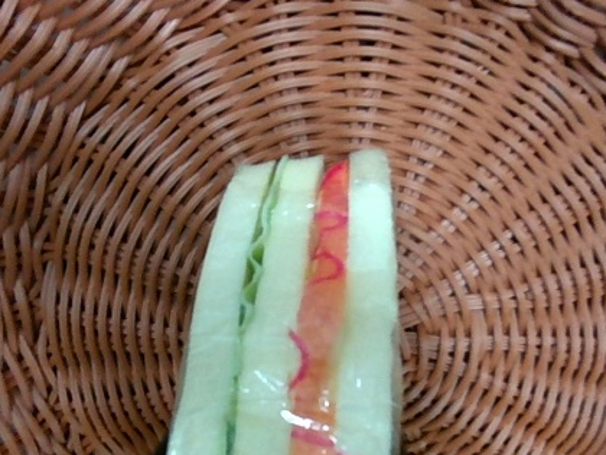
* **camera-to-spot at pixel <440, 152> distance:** 17.8 cm
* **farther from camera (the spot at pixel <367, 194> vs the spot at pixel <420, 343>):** The spot at pixel <420, 343>
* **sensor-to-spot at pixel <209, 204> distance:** 18.3 cm
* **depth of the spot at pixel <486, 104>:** 17.7 cm
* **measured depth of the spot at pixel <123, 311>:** 19.0 cm
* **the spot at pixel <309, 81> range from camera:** 17.8 cm
